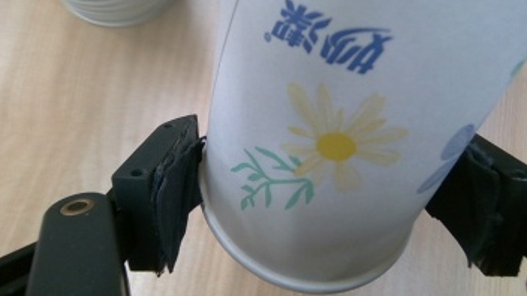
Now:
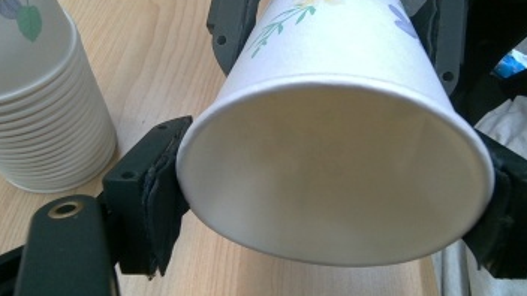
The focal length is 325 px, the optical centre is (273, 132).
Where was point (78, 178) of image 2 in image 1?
[142, 12]
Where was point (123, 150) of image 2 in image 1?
out of view
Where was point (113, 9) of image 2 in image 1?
out of view
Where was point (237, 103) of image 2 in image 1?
moved
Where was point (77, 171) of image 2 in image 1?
[140, 0]
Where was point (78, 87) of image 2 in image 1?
out of view
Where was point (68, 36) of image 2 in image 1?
out of view
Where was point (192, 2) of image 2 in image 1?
out of view
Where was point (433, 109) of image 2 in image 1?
moved
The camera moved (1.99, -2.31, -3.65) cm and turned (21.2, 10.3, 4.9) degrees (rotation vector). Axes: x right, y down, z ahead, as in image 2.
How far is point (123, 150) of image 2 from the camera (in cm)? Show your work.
Match in image 1: out of view, so can't triangulate
Depth by eye ≈ 23.0 cm
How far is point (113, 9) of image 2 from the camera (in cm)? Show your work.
Match in image 1: out of view, so can't triangulate
Depth by eye ≈ 30.5 cm
